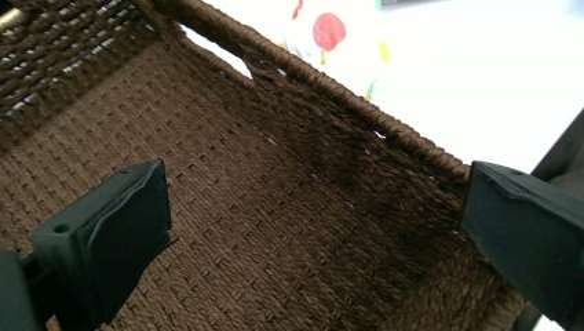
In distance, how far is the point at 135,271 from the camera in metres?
0.073

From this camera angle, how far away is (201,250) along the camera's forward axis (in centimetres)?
21.9

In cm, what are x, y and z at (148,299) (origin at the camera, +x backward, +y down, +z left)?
(-20.9, 9.4, 10.1)

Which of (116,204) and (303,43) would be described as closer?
(116,204)

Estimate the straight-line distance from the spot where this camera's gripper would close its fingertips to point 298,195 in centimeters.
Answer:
11.5

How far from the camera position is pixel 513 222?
7.1cm

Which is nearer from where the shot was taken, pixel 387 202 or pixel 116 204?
pixel 116 204

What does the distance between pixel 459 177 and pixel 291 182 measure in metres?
0.142

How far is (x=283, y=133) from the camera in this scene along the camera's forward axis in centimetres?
21.9

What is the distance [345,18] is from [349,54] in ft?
0.107

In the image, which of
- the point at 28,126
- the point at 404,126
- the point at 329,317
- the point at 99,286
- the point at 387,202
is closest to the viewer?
the point at 99,286

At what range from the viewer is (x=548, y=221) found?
0.063 m

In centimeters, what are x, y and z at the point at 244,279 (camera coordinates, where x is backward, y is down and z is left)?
(-20.6, 7.8, 3.3)

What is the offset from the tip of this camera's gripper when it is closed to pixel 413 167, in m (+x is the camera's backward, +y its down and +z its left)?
(-0.008, -0.007, -0.040)

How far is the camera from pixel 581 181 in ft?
0.798

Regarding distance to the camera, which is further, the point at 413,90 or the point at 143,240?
the point at 413,90

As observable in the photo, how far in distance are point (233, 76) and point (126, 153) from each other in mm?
132

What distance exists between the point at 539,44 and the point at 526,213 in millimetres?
277

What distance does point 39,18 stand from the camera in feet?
0.868

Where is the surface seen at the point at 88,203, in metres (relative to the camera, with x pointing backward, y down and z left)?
(-0.065, 0.008, 0.045)

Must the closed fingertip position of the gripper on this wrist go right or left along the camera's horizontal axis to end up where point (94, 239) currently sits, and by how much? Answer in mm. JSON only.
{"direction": "left", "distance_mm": 49}

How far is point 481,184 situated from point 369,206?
0.120 metres

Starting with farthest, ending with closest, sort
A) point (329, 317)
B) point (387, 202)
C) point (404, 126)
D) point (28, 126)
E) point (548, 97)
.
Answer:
point (28, 126) > point (548, 97) > point (329, 317) > point (387, 202) > point (404, 126)

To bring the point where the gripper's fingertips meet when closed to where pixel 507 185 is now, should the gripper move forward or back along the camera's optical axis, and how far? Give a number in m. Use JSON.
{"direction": "back", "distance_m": 0.040}

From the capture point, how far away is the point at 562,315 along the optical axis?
0.062 metres

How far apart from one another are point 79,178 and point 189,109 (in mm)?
111

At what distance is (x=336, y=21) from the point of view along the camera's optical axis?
243 millimetres
